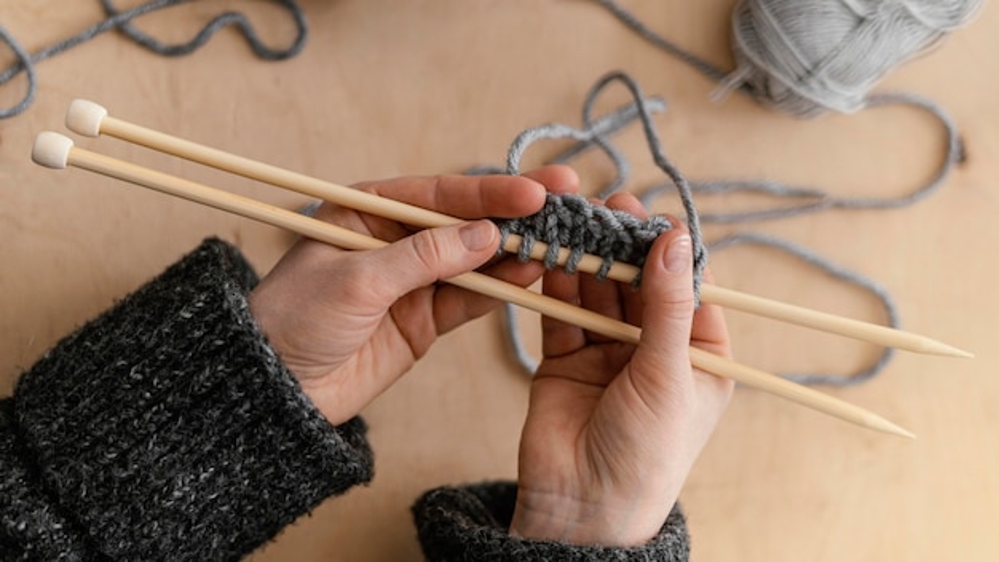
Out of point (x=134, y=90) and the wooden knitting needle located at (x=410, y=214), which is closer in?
The wooden knitting needle located at (x=410, y=214) is nearer the lens.

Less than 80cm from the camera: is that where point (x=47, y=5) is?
Yes.

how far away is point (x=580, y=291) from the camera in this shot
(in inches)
Depth: 21.8in.

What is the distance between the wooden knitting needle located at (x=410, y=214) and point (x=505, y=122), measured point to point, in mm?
Around 117mm, point to point.

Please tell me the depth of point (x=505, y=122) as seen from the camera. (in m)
It's 0.608m away.

